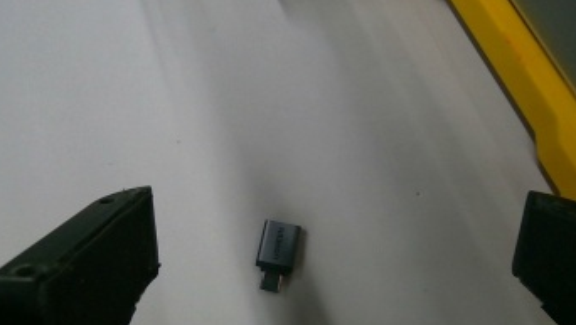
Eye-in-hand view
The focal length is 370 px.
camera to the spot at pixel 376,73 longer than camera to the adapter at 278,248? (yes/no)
Yes.
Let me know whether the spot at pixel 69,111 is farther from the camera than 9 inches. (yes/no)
No.
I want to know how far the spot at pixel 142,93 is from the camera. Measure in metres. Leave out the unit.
0.171
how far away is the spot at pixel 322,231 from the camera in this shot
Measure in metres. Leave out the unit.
0.148
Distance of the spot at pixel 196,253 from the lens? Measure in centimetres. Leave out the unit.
14.8
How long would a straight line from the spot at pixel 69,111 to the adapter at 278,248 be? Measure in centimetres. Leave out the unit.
11.6
